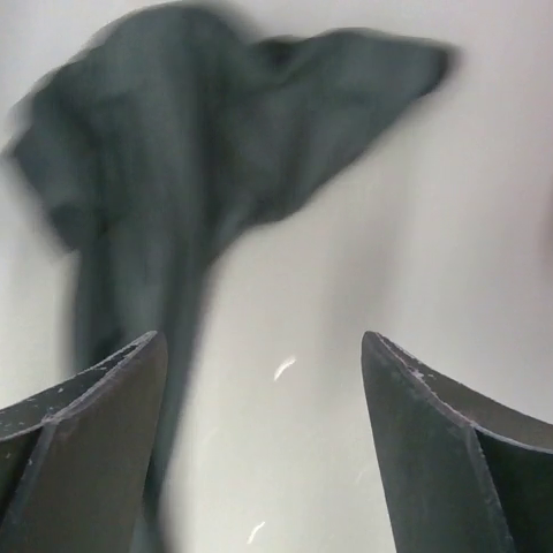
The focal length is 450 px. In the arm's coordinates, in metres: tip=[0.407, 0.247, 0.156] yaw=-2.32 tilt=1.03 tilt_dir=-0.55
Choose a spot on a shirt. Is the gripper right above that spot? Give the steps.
Shirt: at (194, 150)
Spot straight below the gripper: (334, 339)
Offset right in the picture ≈ -0.091 m
Offset up in the picture ≈ 0.126 m
Picture right, in the arm's axes = (cos(yaw), sin(yaw)) = (cos(-2.32), sin(-2.32)) = (-0.681, -0.732)
Picture up, in the arm's axes = (-sin(yaw), cos(yaw)) = (0.732, -0.681)
Move = offset right × picture right + offset up × picture up = -0.091 × (-0.681, -0.732) + 0.126 × (0.732, -0.681) = (0.154, -0.019) m
New position = tip + move = (0.407, 0.247) + (0.154, -0.019) = (0.561, 0.228) m
Distance to move = √(0.154² + (-0.019)²) = 0.155 m
Lined up (within 0.02 m)? 0.155 ≥ 0.02, so no
